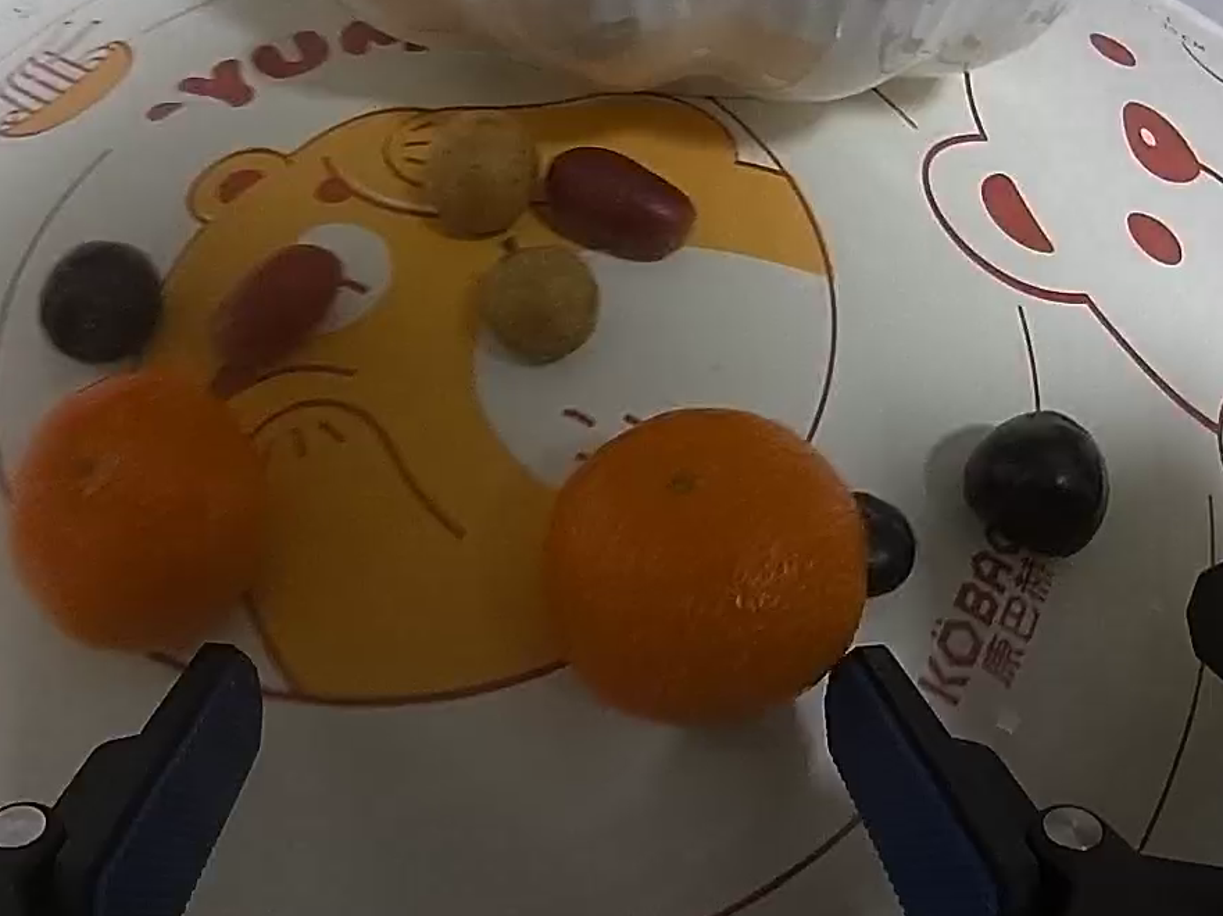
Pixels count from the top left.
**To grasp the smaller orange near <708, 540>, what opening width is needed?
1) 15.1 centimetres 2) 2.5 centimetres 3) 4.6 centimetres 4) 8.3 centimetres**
3)

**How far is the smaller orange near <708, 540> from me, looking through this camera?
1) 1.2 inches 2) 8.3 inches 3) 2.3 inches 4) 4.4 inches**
4)

